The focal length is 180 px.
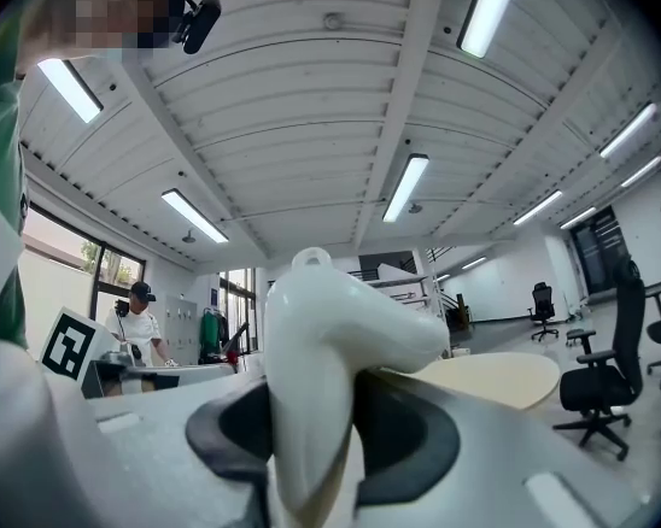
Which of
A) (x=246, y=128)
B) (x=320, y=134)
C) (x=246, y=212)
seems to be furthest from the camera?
(x=246, y=212)

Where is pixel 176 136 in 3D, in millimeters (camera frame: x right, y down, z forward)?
(-1304, -1132, 1102)

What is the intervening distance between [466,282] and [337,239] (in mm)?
4911

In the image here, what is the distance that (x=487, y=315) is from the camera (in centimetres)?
465.2

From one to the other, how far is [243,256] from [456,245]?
16.712ft

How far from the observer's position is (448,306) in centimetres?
579.7

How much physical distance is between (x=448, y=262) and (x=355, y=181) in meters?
4.944

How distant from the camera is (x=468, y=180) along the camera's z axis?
2323mm

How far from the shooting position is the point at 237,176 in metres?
1.872

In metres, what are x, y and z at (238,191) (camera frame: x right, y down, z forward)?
(-1.166, -0.949, 2.097)

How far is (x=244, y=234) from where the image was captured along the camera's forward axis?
2.713m

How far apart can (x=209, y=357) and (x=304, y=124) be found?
181.50 inches

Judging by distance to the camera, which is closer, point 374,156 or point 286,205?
point 374,156

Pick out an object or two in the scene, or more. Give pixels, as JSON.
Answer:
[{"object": "soap dish", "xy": [325, 356]}, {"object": "person", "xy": [142, 321]}]

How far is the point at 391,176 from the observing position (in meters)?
2.246

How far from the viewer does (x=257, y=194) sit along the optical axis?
2.232 m

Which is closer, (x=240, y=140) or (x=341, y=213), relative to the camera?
(x=240, y=140)

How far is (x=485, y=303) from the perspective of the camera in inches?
186.36
